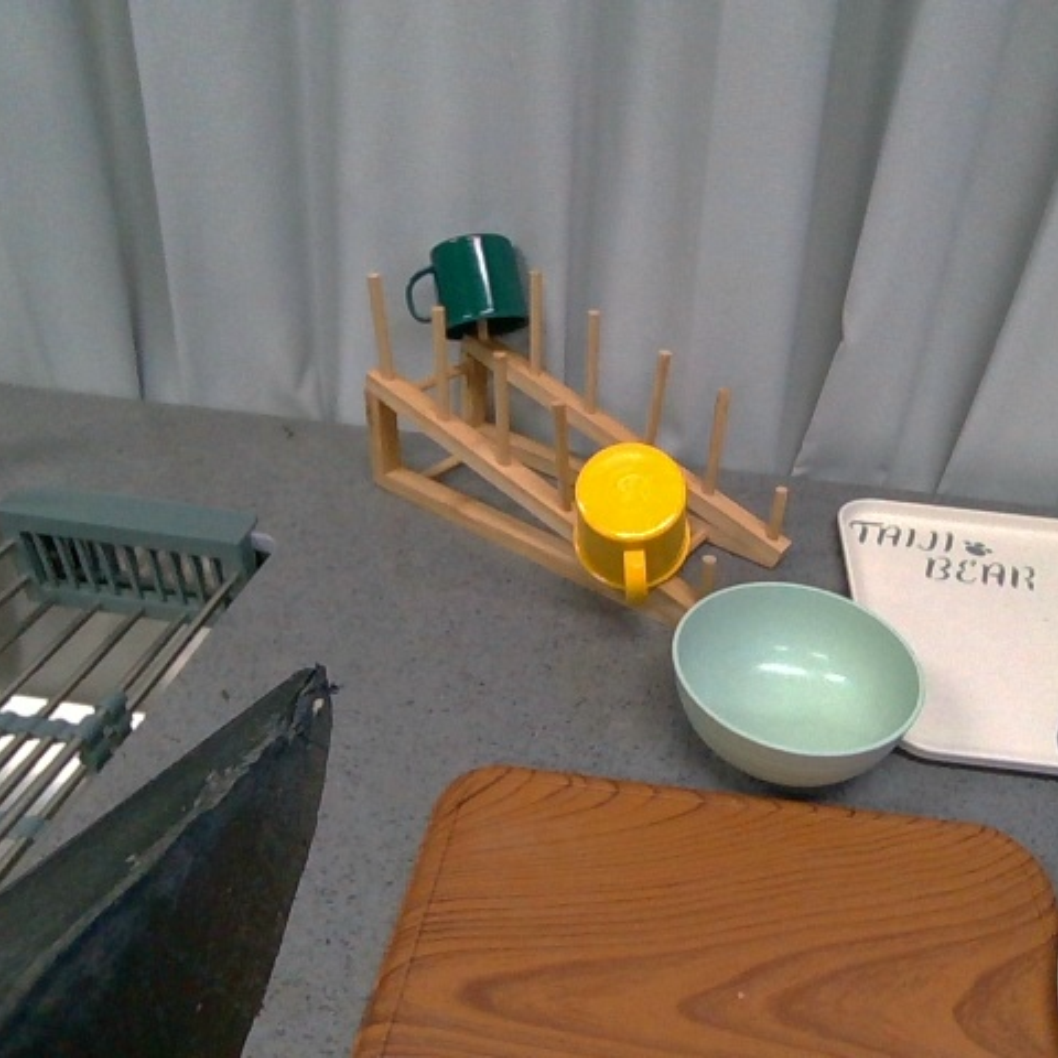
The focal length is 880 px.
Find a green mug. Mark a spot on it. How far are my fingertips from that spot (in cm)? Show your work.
Where the fingertips would meet: at (696, 701), depth: about 10.2 cm
Green mug: at (477, 278), depth: about 69.3 cm
Ahead = object depth - fingertip depth = 69.3 - 10.2 = 59.1 cm
Right of the fingertips: about -11.3 cm
Down from the fingertips: about -22.6 cm
Total distance = sqrt(ahead^2 + right^2 + down^2) = sqrt(59.1^2 + (-11.3)^2 + (-22.6)^2) = 64.3 cm
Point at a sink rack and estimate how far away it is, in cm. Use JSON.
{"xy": [36, 662], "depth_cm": 62.8}
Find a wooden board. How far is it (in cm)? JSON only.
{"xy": [706, 924], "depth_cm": 39.6}
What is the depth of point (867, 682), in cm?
51.0
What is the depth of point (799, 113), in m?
0.610
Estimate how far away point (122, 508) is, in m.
0.672
